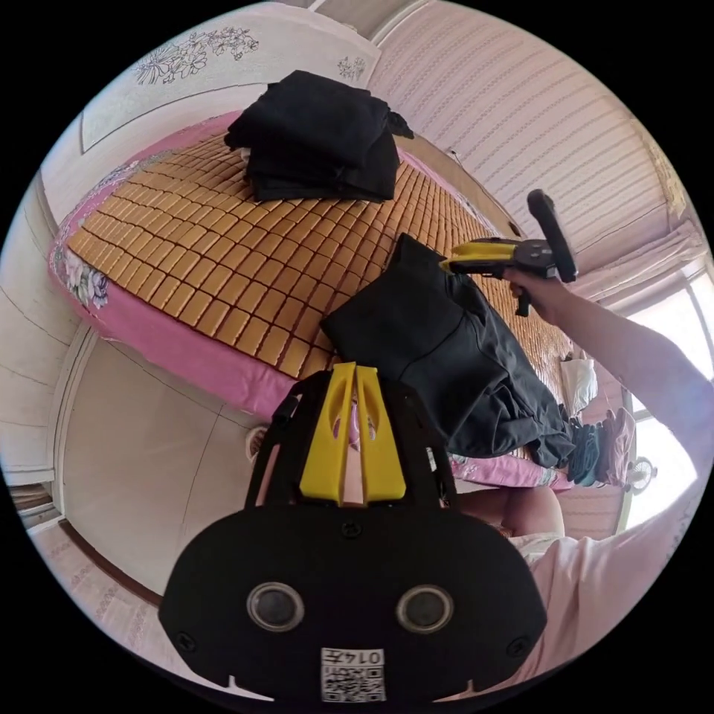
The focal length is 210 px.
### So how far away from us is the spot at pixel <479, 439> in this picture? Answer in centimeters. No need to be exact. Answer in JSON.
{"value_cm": 29}

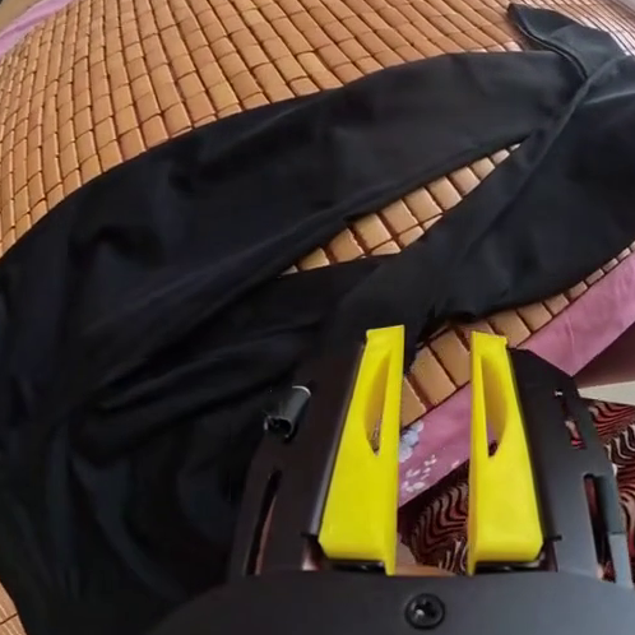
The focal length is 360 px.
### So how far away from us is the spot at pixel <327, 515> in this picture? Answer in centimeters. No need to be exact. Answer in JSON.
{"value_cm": 7}

